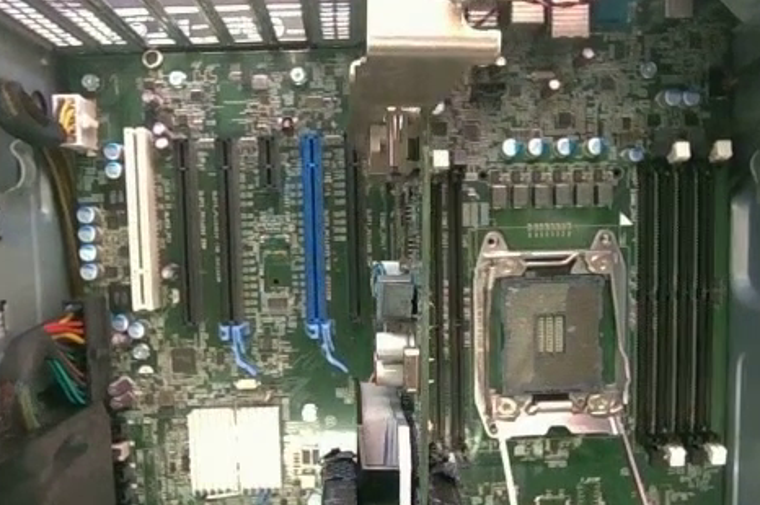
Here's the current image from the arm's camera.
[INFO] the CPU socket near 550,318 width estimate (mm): 75
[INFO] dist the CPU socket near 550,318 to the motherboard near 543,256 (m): 0.03
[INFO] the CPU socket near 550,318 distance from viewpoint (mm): 319
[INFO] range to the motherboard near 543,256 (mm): 315
